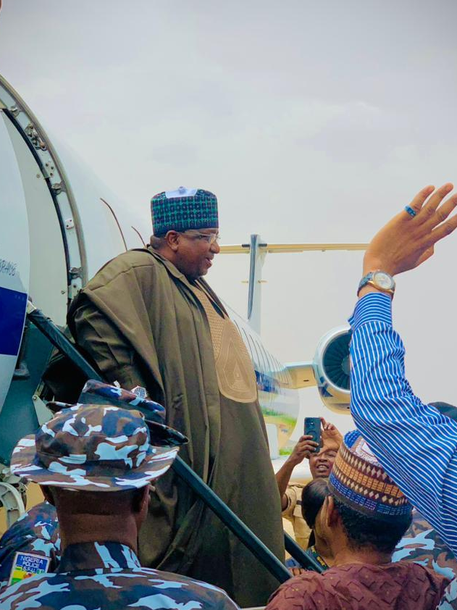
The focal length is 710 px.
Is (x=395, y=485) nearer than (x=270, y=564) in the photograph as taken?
Yes

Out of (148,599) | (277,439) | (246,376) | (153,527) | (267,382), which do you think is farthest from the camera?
(277,439)

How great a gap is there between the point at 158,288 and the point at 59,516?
1.64m

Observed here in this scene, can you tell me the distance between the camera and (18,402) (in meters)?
3.70

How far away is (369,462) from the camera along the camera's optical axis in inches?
92.4

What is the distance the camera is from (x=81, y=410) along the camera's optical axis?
5.77 ft

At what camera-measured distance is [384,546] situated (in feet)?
7.72

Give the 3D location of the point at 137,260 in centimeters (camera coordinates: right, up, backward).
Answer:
(-42, 21, -330)

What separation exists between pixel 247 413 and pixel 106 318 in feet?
2.79

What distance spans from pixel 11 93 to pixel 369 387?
3119 millimetres

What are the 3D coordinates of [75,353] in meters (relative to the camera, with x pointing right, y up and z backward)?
(-0.63, -0.20, -2.95)

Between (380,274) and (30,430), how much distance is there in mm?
2493

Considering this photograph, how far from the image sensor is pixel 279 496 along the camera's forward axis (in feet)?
11.1

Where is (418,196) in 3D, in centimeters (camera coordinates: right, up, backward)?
(49, 28, -183)

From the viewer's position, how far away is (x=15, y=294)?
294cm

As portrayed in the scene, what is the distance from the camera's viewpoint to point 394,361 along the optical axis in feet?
5.50

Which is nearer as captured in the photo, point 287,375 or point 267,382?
point 267,382

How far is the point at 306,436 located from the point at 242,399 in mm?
1500

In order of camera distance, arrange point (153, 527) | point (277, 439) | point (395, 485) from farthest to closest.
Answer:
point (277, 439) > point (153, 527) > point (395, 485)

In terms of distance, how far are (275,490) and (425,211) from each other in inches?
76.7

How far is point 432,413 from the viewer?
5.41 feet

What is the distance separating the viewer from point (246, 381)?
3.53m
